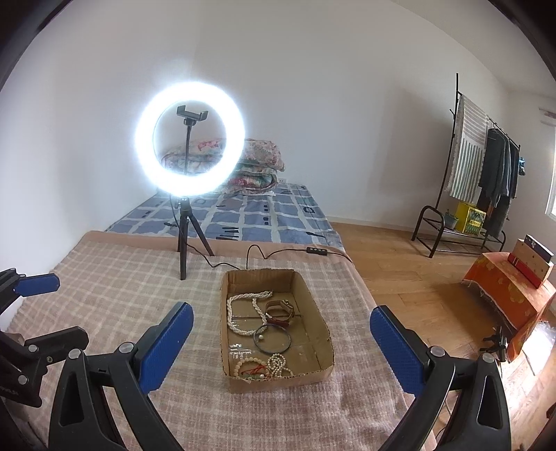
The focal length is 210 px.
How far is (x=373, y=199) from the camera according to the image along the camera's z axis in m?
1.81

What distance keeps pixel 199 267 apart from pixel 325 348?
389 mm

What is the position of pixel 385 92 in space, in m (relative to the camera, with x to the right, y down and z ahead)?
(0.911, -1.287, 1.345)

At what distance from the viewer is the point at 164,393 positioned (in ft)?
0.78

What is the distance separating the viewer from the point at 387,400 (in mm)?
259

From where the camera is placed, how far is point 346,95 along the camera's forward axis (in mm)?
1388

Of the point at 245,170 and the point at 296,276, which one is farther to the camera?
the point at 245,170

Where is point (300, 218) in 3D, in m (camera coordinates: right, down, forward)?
(0.099, -0.112, 1.024)

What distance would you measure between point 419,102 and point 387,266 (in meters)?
1.57

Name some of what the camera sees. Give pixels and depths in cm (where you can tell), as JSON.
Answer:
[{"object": "brown strap watch", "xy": [280, 312], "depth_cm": 43.9}, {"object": "dark bangle", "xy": [272, 340]}, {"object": "shallow cardboard tray", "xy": [321, 338], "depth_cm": 34.6}, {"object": "white pearl necklace", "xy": [243, 312]}, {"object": "tripod", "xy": [184, 225], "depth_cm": 50.4}]

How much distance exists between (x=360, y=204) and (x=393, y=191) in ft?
1.19

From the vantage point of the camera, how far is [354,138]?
1559 mm

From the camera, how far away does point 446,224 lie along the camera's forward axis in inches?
58.32

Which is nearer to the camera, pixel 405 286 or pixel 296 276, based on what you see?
pixel 296 276

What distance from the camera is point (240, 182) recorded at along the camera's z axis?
1215 mm

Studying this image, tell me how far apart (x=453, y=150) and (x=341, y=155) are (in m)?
1.03

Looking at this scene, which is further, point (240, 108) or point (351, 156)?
point (351, 156)

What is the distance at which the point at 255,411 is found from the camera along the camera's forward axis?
24.6cm
